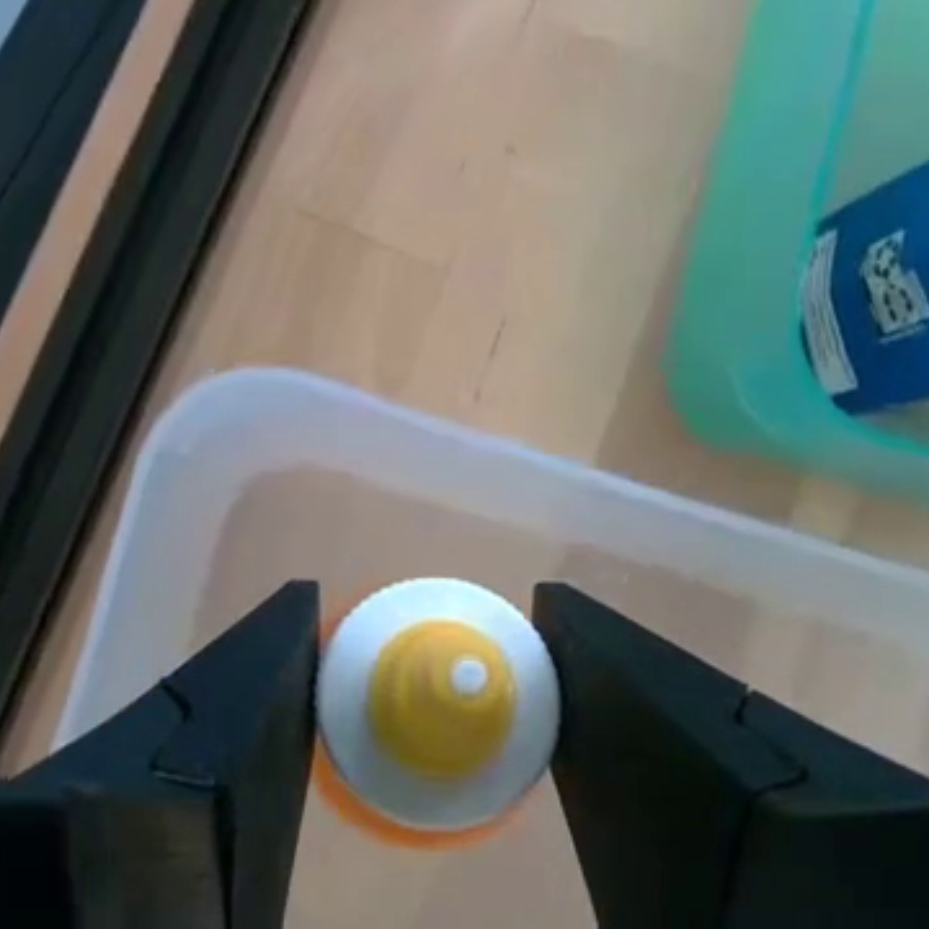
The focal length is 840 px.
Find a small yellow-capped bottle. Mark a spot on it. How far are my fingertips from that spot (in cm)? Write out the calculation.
Where the fingertips would meet: pixel (423, 618), depth ≈ 11.0 cm
Small yellow-capped bottle: pixel (437, 705), depth ≈ 8.4 cm
Ahead = object depth − fingertip depth = 8.4 − 11.0 = -2.6 cm
Right of the fingertips ≈ -0.1 cm
Down from the fingertips ≈ 0.4 cm
Total distance = √(ahead² + right² + down²) = √((-2.6)² + (-0.1)² + 0.4²) = 2.6 cm
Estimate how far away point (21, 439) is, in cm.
16.9
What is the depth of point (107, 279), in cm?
17.4
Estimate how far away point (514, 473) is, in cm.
18.9
